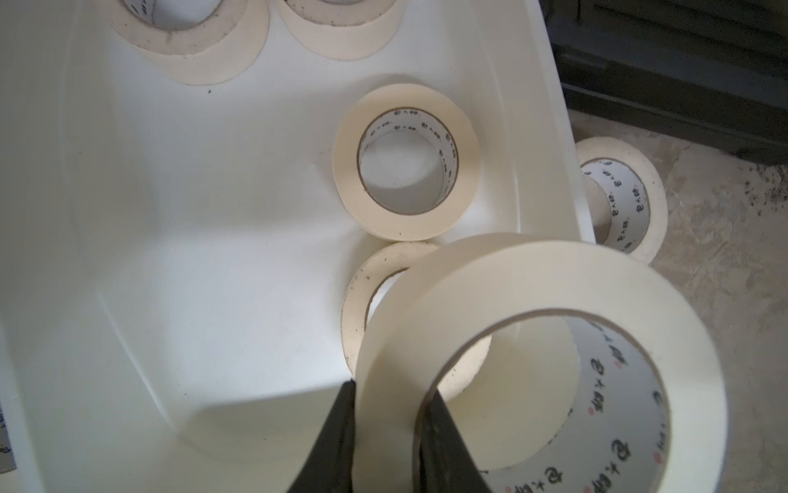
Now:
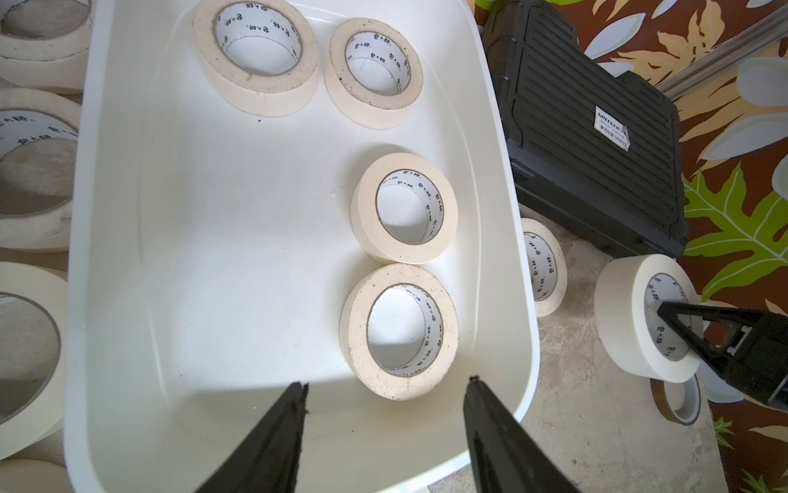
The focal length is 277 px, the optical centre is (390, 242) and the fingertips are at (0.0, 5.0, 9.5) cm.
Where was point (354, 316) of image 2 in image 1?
[347, 319]
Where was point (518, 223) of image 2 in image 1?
[570, 148]
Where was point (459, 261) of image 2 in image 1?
[492, 219]
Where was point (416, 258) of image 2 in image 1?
[423, 231]
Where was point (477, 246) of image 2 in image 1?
[513, 195]
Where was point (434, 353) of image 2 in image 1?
[459, 350]
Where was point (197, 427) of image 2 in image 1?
[208, 444]
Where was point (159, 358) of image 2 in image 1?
[150, 383]
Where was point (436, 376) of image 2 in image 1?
[464, 377]
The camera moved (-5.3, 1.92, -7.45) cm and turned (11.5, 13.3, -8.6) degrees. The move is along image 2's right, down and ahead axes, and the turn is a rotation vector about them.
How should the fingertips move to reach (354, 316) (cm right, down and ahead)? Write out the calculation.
Same point in image 1: (347, 319)
Lens distortion: small
With the camera's turn undone = (347, 319) rotated by (-11.5, -13.3, 8.6) degrees = (253, 378)
Disparity in x = 253 - 354 = -101 px
Pixels from centre = 253 - 390 = -137 px
Depth = (focal length * move right - pixels from centre * move ahead) / disparity = (277 * (-5.3) - (-137) * (-7.45)) / (-101) = (-1468.1 - 1020.65) / (-101) = -2488.75 / (-101) = 24.6 cm
Right of the camera ~ -3.2 cm
Down from the camera ~ 6.2 cm
From the fingertips = (right, down, depth) - fingertips = (-3.2, 6.2, 24.6) - (0.0, 5.0, 9.5) = (-3.2, 1.2, 15.1) cm
Would the fingertips close on that exact spot? no
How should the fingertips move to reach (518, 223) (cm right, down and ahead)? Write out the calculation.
Same point in image 1: (570, 148)
Lens distortion: small
With the camera's turn undone = (570, 148) rotated by (-11.5, -13.3, 8.6) degrees = (491, 233)
Disparity in x = 491 - 518 = -27 px
Pixels from centre = 491 - 390 = 101 px
Depth = (focal length * move right - pixels from centre * move ahead) / disparity = (277 * (-5.3) - 101 * (-7.45)) / (-27) = (-1468.1 - (-752.45)) / (-27) = -715.65 / (-27) = 26.5 cm
Right of the camera = (x - centre x) * depth / focal length = (518 - 390) * 26.5 / 277 = 12.2 cm
Down from the camera = (y - centre y) * depth / focal length = (223 - 242) * 26.5 / 277 = -1.8 cm
From the fingertips = (right, down, depth) - fingertips = (12.2, -1.8, 26.5) - (0.0, 5.0, 9.5) = (12.2, -6.8, 17.0) cm
Would the fingertips close on that exact spot? no
